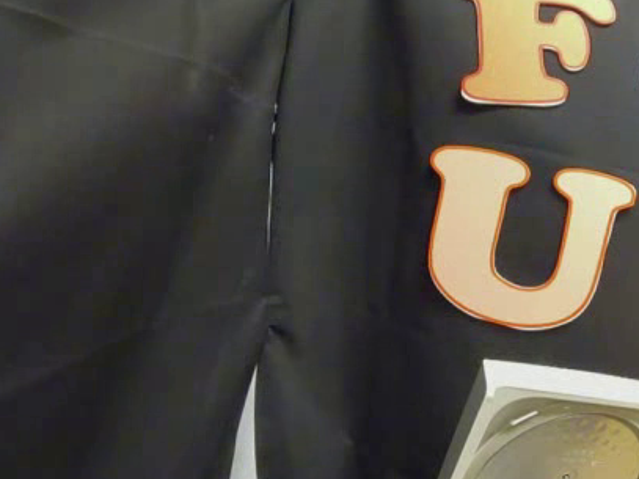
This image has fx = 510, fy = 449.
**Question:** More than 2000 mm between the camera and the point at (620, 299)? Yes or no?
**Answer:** No.

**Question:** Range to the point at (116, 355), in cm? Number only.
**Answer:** 56.4

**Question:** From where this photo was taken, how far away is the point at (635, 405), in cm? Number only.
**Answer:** 33.9

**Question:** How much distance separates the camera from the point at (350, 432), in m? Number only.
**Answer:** 0.927

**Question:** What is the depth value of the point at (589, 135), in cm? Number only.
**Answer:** 72.0

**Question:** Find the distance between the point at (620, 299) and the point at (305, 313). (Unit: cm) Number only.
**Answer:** 55.0

